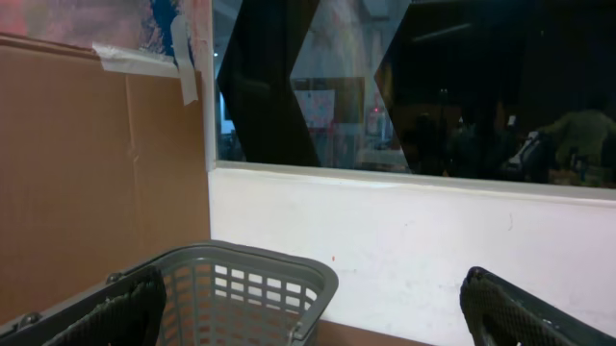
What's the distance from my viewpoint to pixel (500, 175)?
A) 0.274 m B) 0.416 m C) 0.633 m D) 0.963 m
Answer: C)
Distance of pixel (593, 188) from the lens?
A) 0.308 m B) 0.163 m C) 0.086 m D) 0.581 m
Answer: D)
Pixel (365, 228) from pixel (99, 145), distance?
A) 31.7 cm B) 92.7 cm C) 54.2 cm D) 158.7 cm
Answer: C)
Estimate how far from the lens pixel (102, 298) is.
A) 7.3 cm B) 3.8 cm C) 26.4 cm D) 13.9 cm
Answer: A)
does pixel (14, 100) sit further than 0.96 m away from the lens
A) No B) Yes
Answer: A)
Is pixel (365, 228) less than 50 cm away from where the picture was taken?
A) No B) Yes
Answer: A)
